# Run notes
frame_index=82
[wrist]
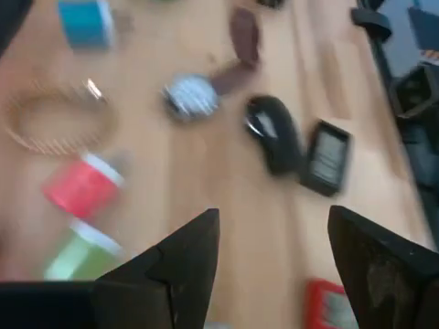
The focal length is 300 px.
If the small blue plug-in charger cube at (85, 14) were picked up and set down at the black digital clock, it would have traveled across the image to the right.
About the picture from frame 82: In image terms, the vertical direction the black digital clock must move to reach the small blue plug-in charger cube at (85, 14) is up.
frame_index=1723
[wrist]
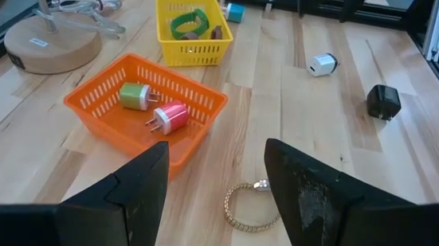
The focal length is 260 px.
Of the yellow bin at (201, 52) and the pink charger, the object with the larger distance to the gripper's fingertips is the yellow bin.
